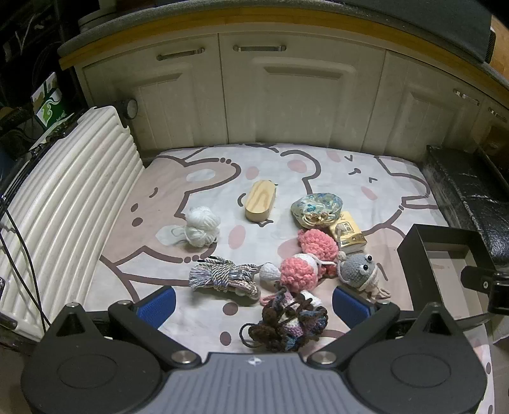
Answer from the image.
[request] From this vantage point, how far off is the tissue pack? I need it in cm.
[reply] about 35.9 cm
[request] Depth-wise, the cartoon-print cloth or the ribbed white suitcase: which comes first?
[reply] the ribbed white suitcase
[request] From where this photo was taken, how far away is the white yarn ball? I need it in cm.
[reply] about 36.5 cm
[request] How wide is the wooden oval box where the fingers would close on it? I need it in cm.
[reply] about 5.2 cm
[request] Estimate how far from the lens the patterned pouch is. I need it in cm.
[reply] about 39.0 cm
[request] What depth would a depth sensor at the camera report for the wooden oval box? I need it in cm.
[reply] about 41.7 cm
